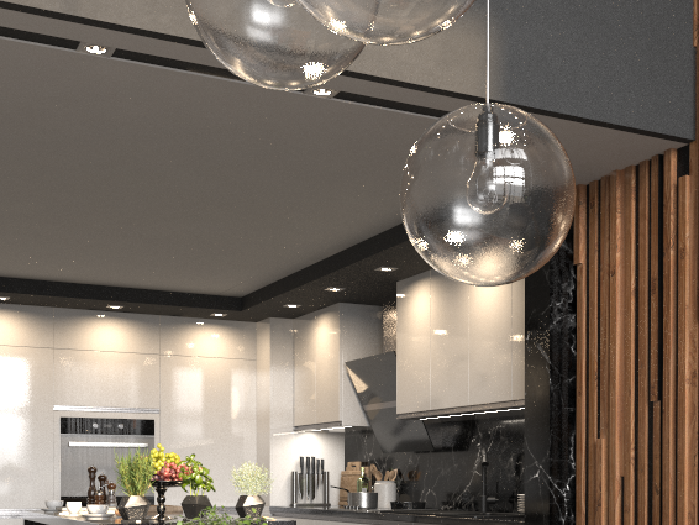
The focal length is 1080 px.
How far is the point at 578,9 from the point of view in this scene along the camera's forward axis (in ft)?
13.5

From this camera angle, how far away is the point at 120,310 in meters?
7.96

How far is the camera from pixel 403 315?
6559 millimetres

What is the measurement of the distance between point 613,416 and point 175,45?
7.41 feet

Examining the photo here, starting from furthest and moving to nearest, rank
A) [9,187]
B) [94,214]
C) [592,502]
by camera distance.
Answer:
1. [94,214]
2. [9,187]
3. [592,502]

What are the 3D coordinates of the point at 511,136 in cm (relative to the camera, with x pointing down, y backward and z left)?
(-16, -141, -21)

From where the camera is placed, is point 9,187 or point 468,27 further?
point 9,187

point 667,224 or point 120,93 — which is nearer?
point 120,93

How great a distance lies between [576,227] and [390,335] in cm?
245

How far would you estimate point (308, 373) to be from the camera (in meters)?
7.88

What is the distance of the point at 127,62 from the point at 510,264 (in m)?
2.48

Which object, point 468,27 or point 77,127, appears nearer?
point 468,27

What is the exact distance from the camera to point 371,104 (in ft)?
13.1

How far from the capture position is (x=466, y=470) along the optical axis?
6.51 m

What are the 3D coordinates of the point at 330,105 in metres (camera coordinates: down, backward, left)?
(-0.53, -3.99, 0.06)

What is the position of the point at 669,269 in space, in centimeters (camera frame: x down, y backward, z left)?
(2, -426, -126)

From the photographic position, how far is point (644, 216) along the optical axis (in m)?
4.47

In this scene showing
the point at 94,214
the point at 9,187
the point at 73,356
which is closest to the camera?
the point at 9,187

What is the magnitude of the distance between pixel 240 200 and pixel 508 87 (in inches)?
69.4

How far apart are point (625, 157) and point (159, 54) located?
6.31 feet

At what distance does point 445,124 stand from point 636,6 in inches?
119

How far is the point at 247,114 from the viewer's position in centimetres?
410

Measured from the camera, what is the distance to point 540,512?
467 centimetres
